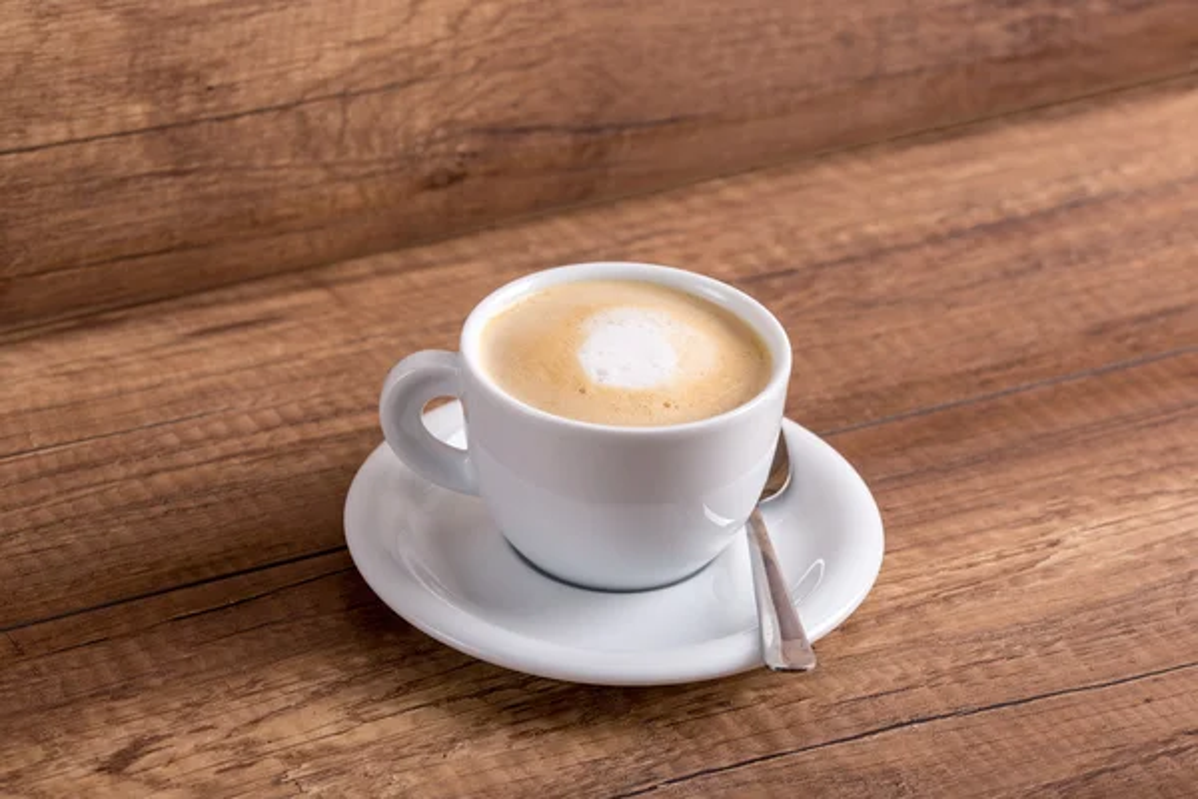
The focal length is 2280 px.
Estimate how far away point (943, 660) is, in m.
0.612
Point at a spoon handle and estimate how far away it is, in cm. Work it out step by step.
Pixel: (775, 606)
Edge pixels: (753, 510), (793, 670)
Size in the image = sqrt((793 - 753)^2 + (670 - 510)^2) = 165 px
Real size: about 4.3 cm
Distance = focal length * real size / size in the image = 2280 * 4.3 / 165 = 59.4 cm
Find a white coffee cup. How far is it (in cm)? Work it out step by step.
Pixel: (596, 466)
Edge pixels: (380, 418), (763, 478)
Size in the image = sqrt((763 - 380)^2 + (478 - 418)^2) = 388 px
Real size: about 10.2 cm
Distance = focal length * real size / size in the image = 2280 * 10.2 / 388 = 59.9 cm
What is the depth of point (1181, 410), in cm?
72.7
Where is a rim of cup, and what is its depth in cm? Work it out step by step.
Pixel: (635, 274)
Edge pixels: (464, 326), (787, 342)
Size in the image = sqrt((787 - 464)^2 + (342 - 326)^2) = 323 px
Real size: about 9.1 cm
Distance = focal length * real size / size in the image = 2280 * 9.1 / 323 = 64.2 cm
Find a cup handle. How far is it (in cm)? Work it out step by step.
Pixel: (410, 418)
Edge pixels: (410, 356), (444, 486)
Size in the image = sqrt((444 - 410)^2 + (486 - 356)^2) = 134 px
Real size: about 3.7 cm
Distance = focal length * real size / size in the image = 2280 * 3.7 / 134 = 63.0 cm
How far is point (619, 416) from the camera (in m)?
0.589
